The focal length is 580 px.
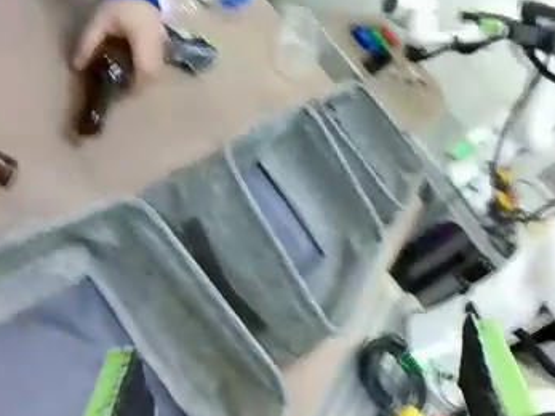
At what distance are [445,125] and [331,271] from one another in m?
2.00

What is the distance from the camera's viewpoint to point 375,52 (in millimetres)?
2213

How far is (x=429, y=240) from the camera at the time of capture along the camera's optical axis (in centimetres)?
232.4

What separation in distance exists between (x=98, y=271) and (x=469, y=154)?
1932mm

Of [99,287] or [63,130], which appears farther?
[63,130]

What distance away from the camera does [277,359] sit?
22.80 inches

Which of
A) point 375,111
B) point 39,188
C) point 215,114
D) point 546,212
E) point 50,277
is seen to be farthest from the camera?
point 546,212

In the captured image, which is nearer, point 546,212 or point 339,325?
point 339,325

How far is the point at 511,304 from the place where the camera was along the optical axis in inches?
39.15

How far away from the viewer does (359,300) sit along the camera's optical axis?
622 millimetres

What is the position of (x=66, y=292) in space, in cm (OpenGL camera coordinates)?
(-17.1, -6.9, -44.7)

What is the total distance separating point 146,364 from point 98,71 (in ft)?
1.03

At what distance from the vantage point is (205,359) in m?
0.49

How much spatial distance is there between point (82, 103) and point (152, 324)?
0.24 meters

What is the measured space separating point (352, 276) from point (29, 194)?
1.270 ft

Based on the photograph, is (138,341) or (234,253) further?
(234,253)

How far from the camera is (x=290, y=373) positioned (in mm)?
607

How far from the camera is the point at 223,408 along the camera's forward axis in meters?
0.48

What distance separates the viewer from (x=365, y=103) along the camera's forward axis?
1.11 m

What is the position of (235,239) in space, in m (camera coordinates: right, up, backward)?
(-0.038, -0.028, -0.523)

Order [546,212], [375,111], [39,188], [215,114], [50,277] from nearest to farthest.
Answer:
[50,277] → [39,188] → [215,114] → [375,111] → [546,212]

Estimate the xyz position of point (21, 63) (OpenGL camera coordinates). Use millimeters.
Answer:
(-268, 150, -553)

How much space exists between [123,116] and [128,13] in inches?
4.64
